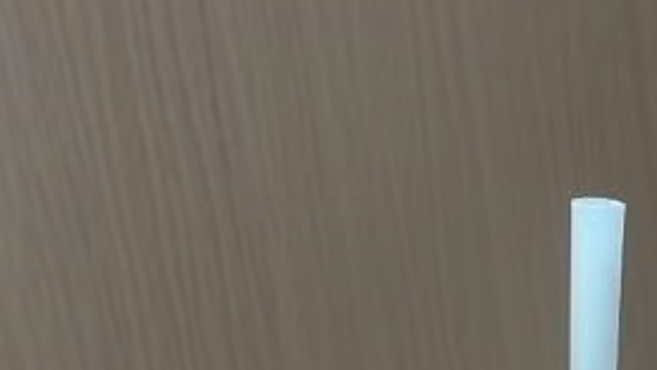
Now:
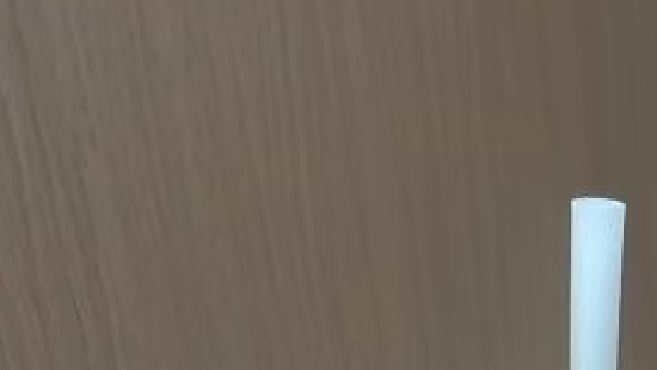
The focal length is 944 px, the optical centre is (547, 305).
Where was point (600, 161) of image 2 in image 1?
out of view
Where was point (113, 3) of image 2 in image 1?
[287, 118]
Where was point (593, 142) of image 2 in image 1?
out of view
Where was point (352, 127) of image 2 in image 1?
[477, 212]
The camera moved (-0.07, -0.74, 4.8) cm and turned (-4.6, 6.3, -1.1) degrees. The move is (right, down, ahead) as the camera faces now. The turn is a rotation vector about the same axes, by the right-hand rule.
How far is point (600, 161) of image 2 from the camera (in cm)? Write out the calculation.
Same point in image 1: out of view, so can't triangulate
Estimated depth ~ 52.1 cm
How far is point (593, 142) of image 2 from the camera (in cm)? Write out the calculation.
Same point in image 1: out of view, so can't triangulate
Estimated depth ~ 51.3 cm
